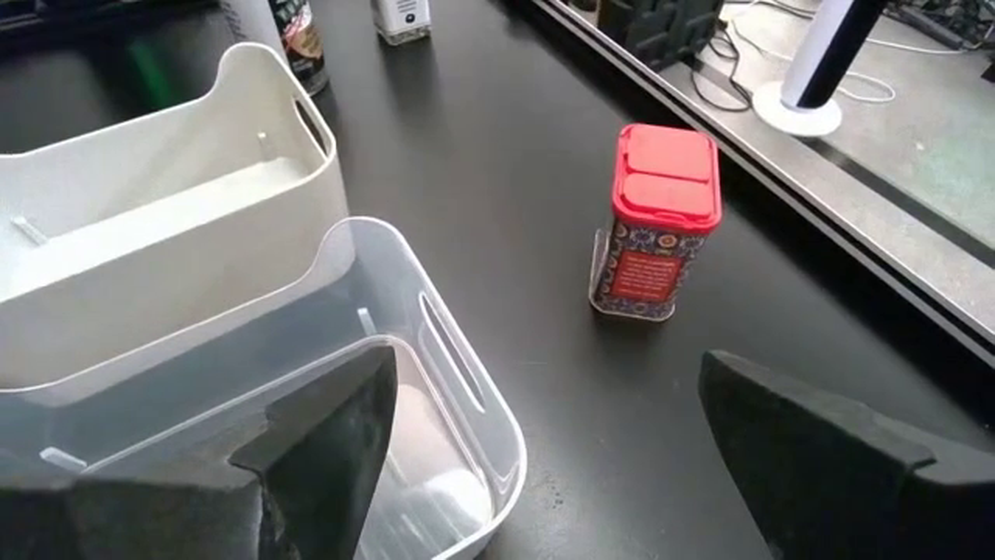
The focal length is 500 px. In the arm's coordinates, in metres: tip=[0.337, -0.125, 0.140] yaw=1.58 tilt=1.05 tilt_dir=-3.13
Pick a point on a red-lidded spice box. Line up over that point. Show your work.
Red-lidded spice box: pixel (664, 189)
Spot straight below the gripper: (529, 529)
Gap right in the picture ≈ 0.060 m
Gap up in the picture ≈ 0.119 m
Picture right, in the arm's axes = (cos(yaw), sin(yaw)) = (cos(1.58), sin(1.58)) = (-0.009, 1.000)
Picture up, in the arm's axes = (-sin(yaw), cos(yaw)) = (-1.000, -0.009)
Move = gap right × picture right + gap up × picture up = 0.060 × (-0.009, 1.000) + 0.119 × (-1.000, -0.009) = (-0.120, 0.059) m
New position = tip + move = (0.337, -0.125) + (-0.120, 0.059) = (0.217, -0.066) m
Length of the move = √((-0.120)² + 0.059²) = 0.134 m
Already lined up (within 0.02 m)? 0.134 ≥ 0.02, so no
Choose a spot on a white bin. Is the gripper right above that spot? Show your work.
White bin: pixel (178, 204)
Spot straight below the gripper: (529, 529)
Gap right in the picture ≈ -0.226 m
Gap up in the picture ≈ 0.191 m
Picture right, in the arm's axes = (cos(yaw), sin(yaw)) = (cos(1.58), sin(1.58)) = (-0.009, 1.000)
Picture up, in the arm's axes = (-sin(yaw), cos(yaw)) = (-1.000, -0.009)
Move = gap right × picture right + gap up × picture up = -0.226 × (-0.009, 1.000) + 0.191 × (-1.000, -0.009) = (-0.189, -0.228) m
New position = tip + move = (0.337, -0.125) + (-0.189, -0.228) = (0.148, -0.353) m
Length of the move = √((-0.189)² + (-0.228)²) = 0.296 m
Lined up (within 0.02 m)? 0.296 ≥ 0.02, so no
